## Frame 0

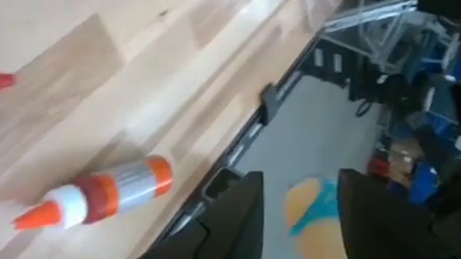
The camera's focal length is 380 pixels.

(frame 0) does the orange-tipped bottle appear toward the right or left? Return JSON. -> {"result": "left"}
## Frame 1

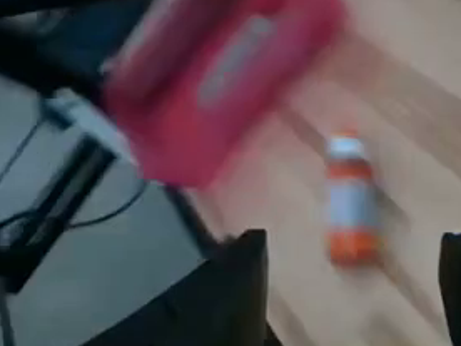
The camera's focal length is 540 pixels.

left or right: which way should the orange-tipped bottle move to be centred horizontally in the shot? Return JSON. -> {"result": "left"}
